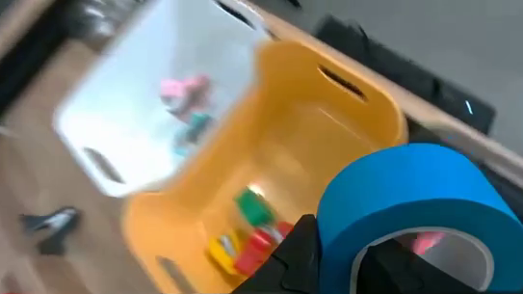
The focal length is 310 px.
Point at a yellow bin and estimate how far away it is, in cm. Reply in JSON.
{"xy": [313, 119], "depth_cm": 30.0}
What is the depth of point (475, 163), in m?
0.198
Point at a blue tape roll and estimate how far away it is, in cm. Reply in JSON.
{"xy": [413, 186], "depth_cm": 7.3}
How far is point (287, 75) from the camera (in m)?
0.271
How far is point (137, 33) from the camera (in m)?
0.310
